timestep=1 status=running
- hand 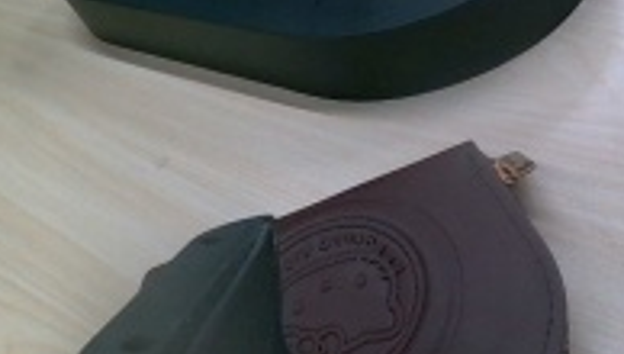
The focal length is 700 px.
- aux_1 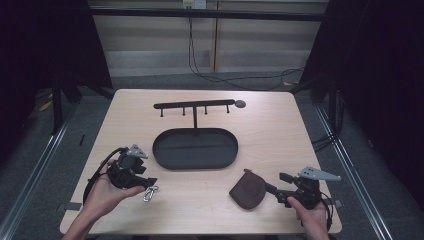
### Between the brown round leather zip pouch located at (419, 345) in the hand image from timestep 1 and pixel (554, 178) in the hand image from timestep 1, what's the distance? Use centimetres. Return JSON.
{"estimate_cm": 7.9}

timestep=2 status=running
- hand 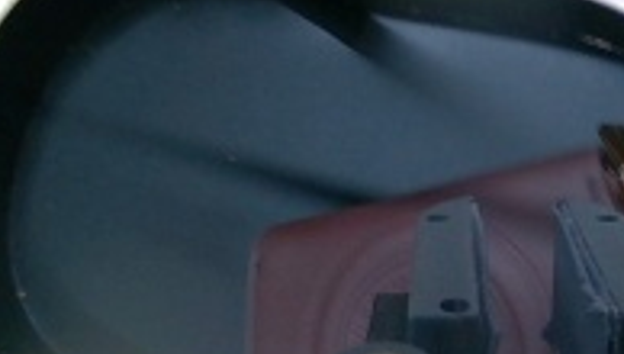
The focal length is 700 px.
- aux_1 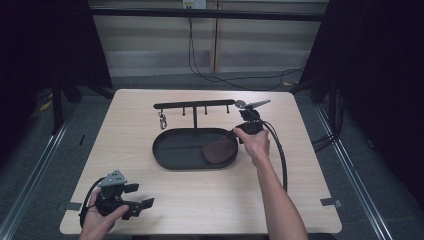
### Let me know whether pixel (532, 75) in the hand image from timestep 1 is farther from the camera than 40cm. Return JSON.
{"estimate": false}

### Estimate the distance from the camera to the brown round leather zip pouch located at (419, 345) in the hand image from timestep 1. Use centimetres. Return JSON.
{"estimate_cm": 14.9}

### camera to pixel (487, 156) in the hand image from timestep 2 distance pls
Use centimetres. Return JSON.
{"estimate_cm": 18.4}

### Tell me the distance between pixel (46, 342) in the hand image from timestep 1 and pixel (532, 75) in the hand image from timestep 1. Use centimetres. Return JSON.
{"estimate_cm": 18.2}

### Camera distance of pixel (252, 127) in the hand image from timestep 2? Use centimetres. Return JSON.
{"estimate_cm": 24.1}

